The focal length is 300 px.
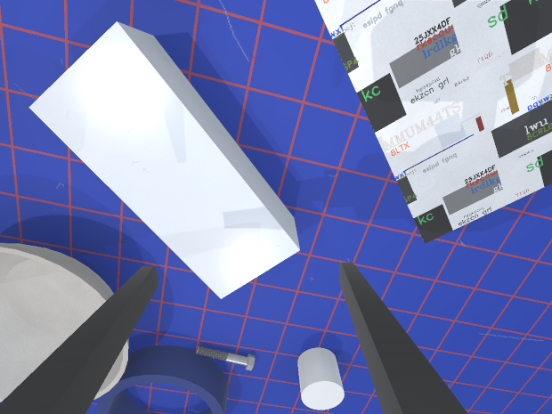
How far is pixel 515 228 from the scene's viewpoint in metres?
0.189

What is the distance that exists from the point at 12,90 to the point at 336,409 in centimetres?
31.6

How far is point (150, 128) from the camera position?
0.123 metres

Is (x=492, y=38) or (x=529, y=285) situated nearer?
(x=492, y=38)

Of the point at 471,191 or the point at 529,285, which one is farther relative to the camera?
the point at 529,285

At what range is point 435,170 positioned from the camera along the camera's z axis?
172 mm

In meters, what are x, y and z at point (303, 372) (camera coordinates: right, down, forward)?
(0.019, 0.119, 0.214)

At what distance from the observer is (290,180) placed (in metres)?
0.173

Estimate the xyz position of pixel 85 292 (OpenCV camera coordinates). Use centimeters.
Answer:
(-12.7, 5.6, 19.6)

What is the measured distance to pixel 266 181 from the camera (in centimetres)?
17.3

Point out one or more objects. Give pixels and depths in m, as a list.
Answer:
- bolt (228, 357): 0.219 m
- block (169, 158): 0.128 m
- cylinder (320, 379): 0.202 m
- bowl (36, 312): 0.201 m

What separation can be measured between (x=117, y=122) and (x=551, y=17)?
0.207 metres

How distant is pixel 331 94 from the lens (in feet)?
0.508

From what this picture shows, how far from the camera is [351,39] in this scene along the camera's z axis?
0.145 metres

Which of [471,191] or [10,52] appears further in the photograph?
[471,191]

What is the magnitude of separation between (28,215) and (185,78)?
12.8 cm

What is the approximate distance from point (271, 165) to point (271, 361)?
0.514ft

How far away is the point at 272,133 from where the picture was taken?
162 millimetres
